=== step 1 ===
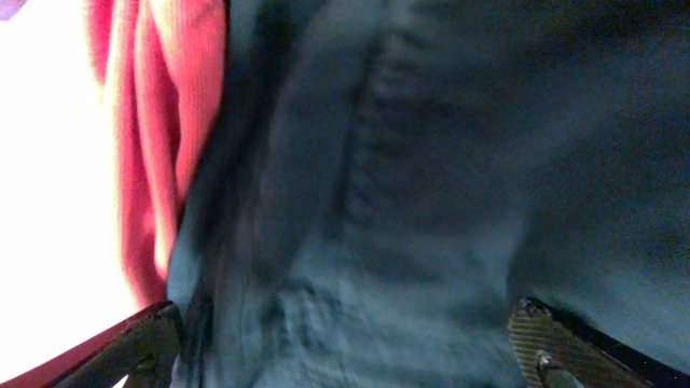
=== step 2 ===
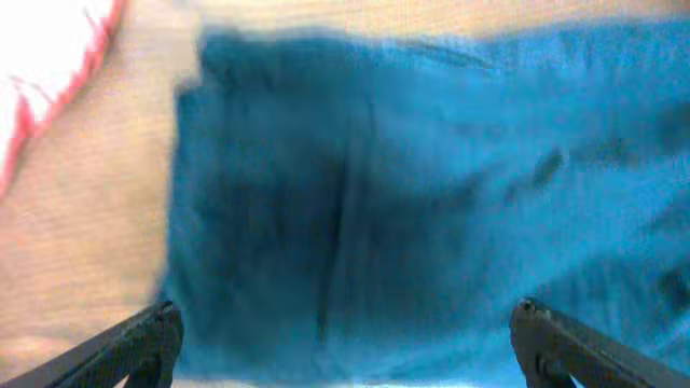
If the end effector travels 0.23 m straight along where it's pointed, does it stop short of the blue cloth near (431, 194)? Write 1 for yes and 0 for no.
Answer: 0
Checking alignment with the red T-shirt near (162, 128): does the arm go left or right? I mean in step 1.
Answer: To bring the tool in line with the red T-shirt near (162, 128), nudge it left.
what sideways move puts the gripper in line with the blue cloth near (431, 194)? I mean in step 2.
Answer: The lateral offset of the blue cloth near (431, 194) from the gripper fingertips is 0.059 m to the right.
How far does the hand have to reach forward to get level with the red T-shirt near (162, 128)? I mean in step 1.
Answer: Along where the gripper points, the separation between its tips and the red T-shirt near (162, 128) is 0.012 m.
